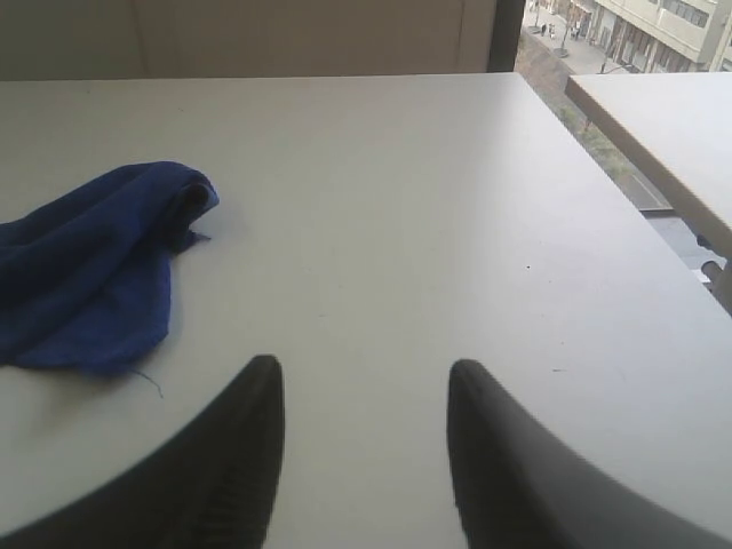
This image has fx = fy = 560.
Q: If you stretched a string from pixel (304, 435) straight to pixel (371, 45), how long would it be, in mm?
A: 678 mm
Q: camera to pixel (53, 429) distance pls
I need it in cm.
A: 28.9 cm
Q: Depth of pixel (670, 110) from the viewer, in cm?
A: 63.3 cm
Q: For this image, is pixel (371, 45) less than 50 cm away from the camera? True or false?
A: False
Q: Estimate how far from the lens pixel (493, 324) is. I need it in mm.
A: 353 mm
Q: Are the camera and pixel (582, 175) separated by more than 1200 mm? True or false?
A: False
